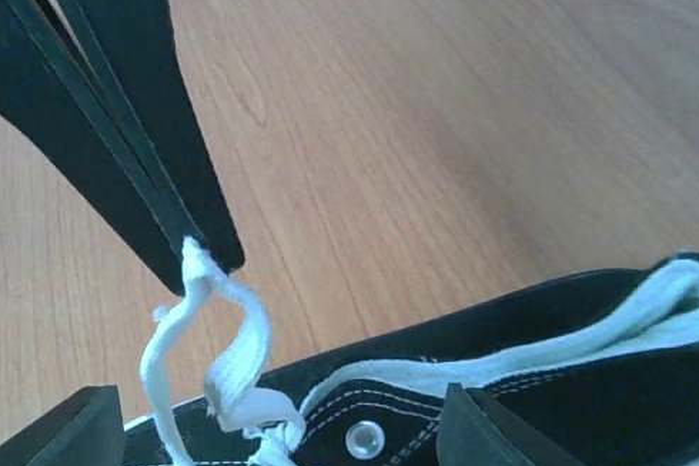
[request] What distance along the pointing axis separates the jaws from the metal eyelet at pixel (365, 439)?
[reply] 2.7 cm from the fingertips.
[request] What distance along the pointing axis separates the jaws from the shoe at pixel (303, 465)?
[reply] 2.5 cm from the fingertips.
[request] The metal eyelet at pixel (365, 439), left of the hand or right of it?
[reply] right
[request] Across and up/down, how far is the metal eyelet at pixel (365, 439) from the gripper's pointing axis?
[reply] It's 2.1 cm right and 3.4 cm down.
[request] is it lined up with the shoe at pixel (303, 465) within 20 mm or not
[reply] no
